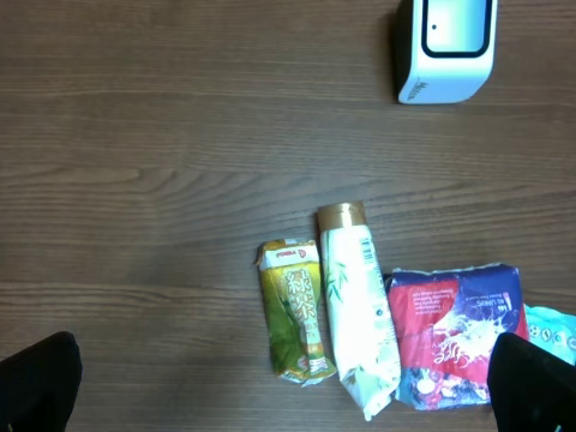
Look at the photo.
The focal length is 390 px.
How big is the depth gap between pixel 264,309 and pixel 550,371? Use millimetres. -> I'd say 329mm.
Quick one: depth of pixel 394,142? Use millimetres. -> Roughly 450mm from the viewpoint.
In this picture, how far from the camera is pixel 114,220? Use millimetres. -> Estimated at 405mm.
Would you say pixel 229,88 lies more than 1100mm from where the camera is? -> no
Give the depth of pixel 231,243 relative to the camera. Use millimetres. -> Pixel 231,243 sits about 414mm away.
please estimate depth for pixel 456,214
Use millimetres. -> Somewhere near 444mm.
